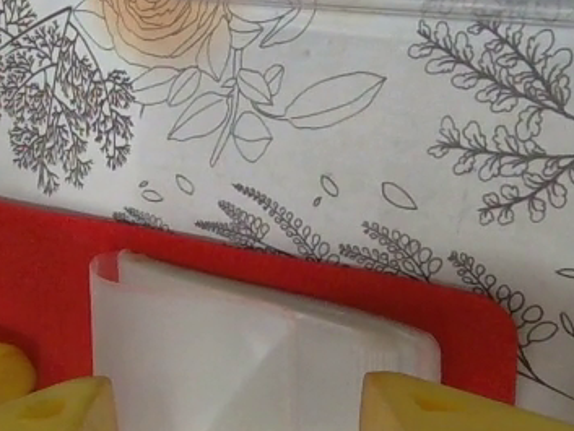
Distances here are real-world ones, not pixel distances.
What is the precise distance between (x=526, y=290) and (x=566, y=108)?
0.029 metres

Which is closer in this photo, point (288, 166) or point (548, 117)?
point (548, 117)

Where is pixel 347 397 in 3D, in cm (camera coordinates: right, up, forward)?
(1.0, -3.2, 11.6)

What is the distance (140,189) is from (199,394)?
0.046 m

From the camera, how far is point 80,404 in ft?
0.262

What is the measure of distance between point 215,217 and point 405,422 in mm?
67

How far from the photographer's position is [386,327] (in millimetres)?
112

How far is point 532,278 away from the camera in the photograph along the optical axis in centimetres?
10.3

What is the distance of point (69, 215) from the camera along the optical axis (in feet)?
0.512

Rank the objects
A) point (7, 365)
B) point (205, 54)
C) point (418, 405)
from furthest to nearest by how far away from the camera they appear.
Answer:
point (7, 365) > point (205, 54) > point (418, 405)

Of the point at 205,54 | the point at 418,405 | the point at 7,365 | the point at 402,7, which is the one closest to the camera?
the point at 418,405

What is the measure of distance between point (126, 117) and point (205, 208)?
0.096ft

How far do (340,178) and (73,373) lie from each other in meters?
0.095

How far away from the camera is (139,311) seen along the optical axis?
140 mm

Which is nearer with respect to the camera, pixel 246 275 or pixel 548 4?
pixel 548 4

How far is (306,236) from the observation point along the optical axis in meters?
0.123

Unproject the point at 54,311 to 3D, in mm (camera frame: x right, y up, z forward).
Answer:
(-62, -25, 165)

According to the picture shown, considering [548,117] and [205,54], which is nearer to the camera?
[548,117]

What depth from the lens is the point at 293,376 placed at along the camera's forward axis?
0.121m

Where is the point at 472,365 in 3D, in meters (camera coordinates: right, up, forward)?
(0.030, -0.024, 0.109)

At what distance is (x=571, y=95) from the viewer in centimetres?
9.5

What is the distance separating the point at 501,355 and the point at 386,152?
0.038 meters

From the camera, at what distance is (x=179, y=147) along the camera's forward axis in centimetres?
13.5
